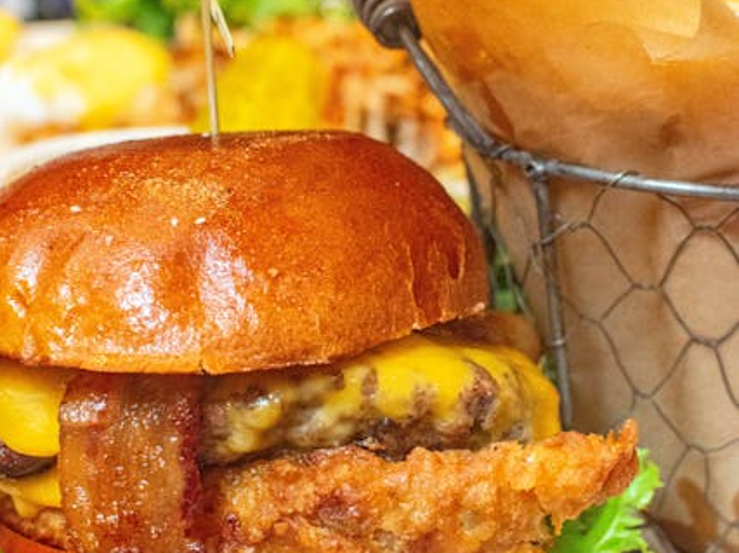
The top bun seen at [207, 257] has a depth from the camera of 44 centimetres.
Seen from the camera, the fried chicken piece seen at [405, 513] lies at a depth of 44 centimetres.
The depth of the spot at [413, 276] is 46 centimetres.
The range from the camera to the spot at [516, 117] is 50 centimetres.
